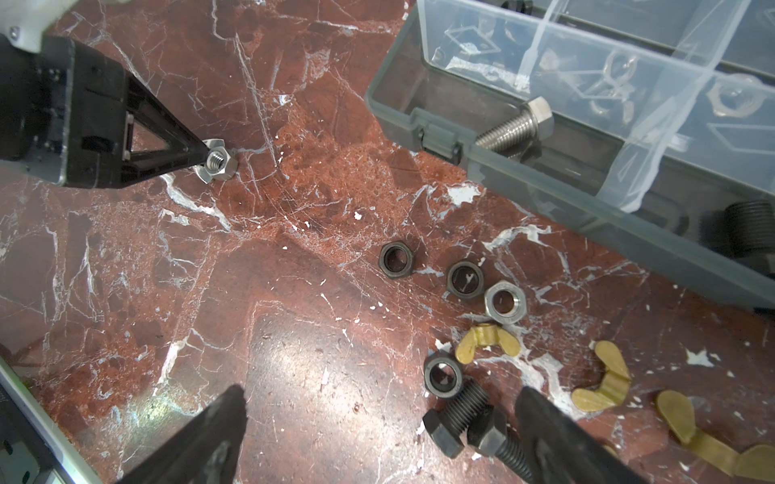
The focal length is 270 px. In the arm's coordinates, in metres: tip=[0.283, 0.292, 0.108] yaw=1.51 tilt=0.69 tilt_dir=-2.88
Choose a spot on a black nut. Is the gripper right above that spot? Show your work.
Black nut: pixel (442, 384)
Where the gripper would land: (411, 347)
Offset right in the picture ≈ 0.020 m
Offset up in the picture ≈ -0.021 m
Picture right, in the arm's axes = (cos(yaw), sin(yaw)) = (cos(1.51), sin(1.51)) = (0.061, 0.998)
Picture up, in the arm's axes = (-sin(yaw), cos(yaw)) = (-0.998, 0.061)
Move = offset right × picture right + offset up × picture up = 0.020 × (0.061, 0.998) + (-0.021) × (-0.998, 0.061) = (0.022, 0.019) m
Target = tip + move = (0.283, 0.292) + (0.022, 0.019) = (0.305, 0.311) m
Distance to move = √(0.022² + 0.019²) = 0.029 m
Lined up (within 0.02 m)? 0.029 ≥ 0.02, so no
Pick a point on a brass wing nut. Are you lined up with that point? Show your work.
Brass wing nut: pixel (485, 335)
Where the gripper would land: (411, 347)
Offset right in the picture ≈ 0.048 m
Offset up in the picture ≈ 0.010 m
Picture right, in the arm's axes = (cos(yaw), sin(yaw)) = (cos(1.51), sin(1.51)) = (0.061, 0.998)
Picture up, in the arm's axes = (-sin(yaw), cos(yaw)) = (-0.998, 0.061)
Move = offset right × picture right + offset up × picture up = 0.048 × (0.061, 0.998) + 0.010 × (-0.998, 0.061) = (-0.007, 0.049) m
Target = tip + move = (0.283, 0.292) + (-0.007, 0.049) = (0.276, 0.341) m
Distance to move = √((-0.007)² + 0.049²) = 0.049 m
Lined up (within 0.02 m)? 0.049 ≥ 0.02, so no
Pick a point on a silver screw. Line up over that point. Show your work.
Silver screw: pixel (531, 125)
Where the gripper would land: (411, 347)
Offset right in the picture ≈ 0.083 m
Offset up in the picture ≈ 0.130 m
Picture right, in the arm's axes = (cos(yaw), sin(yaw)) = (cos(1.51), sin(1.51)) = (0.061, 0.998)
Picture up, in the arm's axes = (-sin(yaw), cos(yaw)) = (-0.998, 0.061)
Move = offset right × picture right + offset up × picture up = 0.083 × (0.061, 0.998) + 0.130 × (-0.998, 0.061) = (-0.125, 0.091) m
Target = tip + move = (0.283, 0.292) + (-0.125, 0.091) = (0.158, 0.383) m
Distance to move = √((-0.125)² + 0.091²) = 0.155 m
Already lined up (within 0.02 m)? 0.155 ≥ 0.02, so no
